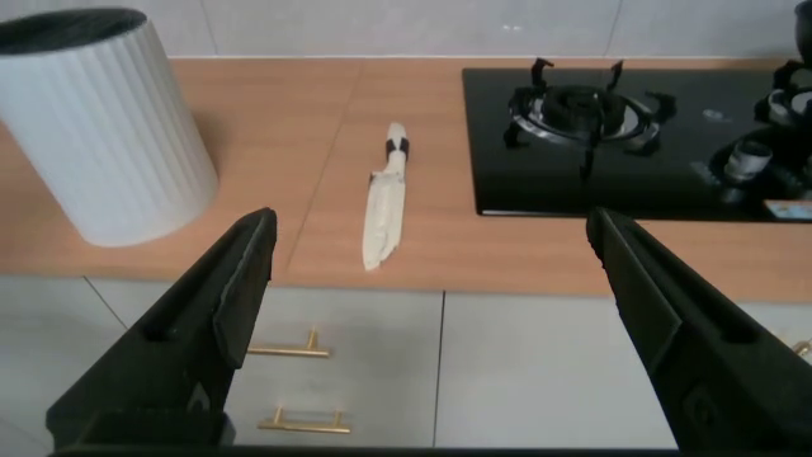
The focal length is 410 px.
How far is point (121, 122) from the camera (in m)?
0.371
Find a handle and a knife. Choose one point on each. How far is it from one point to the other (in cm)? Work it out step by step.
Handle: pixel (311, 351), depth ≈ 47.9 cm
Knife: pixel (387, 182), depth ≈ 46.4 cm
Offset in the image plane ≈ 21.4 cm
Depth offset = 47.9 - 46.4 = 1.5 cm
Distance = √(offset in the image plane² + depth offset²) = √(21.4² + 1.5²) = 21.5 cm
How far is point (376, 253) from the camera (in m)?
0.385
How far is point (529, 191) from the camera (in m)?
0.470
